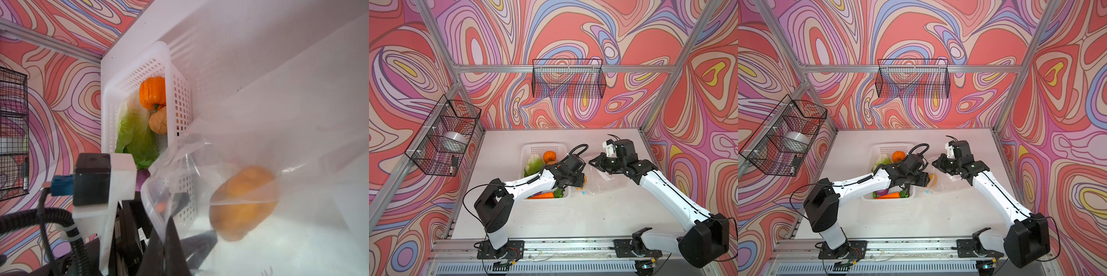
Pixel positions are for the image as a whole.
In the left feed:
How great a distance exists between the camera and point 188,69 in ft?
1.137

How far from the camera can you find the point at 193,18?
0.341 meters

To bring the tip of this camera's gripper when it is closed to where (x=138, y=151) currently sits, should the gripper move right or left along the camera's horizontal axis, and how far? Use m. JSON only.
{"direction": "left", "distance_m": 0.095}

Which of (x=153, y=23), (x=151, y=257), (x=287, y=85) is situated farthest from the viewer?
(x=153, y=23)

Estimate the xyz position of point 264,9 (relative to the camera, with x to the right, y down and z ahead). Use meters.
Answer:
(0.118, -0.183, 0.253)

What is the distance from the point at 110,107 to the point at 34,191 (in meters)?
0.476

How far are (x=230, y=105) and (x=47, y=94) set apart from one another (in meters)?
0.716

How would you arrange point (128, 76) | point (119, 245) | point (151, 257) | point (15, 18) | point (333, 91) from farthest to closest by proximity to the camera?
point (15, 18) > point (128, 76) > point (333, 91) > point (119, 245) > point (151, 257)

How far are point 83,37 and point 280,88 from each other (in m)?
0.739

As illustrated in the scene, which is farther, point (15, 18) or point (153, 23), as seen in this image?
point (15, 18)

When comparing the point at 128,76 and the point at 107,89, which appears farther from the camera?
the point at 107,89

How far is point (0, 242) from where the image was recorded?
0.451 meters

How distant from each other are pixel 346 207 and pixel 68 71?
895 millimetres

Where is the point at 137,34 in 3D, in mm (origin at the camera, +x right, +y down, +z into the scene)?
(-156, -319, 490)

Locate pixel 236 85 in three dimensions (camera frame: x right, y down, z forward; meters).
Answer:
(0.086, -0.084, 0.278)

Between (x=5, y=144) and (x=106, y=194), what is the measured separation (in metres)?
0.529

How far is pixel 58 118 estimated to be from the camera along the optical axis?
59.8 centimetres

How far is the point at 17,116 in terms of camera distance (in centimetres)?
45.2

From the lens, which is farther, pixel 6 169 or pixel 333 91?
pixel 6 169

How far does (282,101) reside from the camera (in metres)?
0.236

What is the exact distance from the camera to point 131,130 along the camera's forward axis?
0.344 meters

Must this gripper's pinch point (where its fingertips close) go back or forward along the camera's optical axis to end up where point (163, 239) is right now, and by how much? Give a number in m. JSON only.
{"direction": "back", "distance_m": 0.020}

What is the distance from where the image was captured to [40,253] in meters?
0.529

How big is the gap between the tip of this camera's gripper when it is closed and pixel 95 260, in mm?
96

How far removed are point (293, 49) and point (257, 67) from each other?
45 mm

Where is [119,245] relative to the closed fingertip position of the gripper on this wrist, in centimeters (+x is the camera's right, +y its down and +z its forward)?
(-4.7, 4.3, 4.3)

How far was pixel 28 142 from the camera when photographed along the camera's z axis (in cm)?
43.1
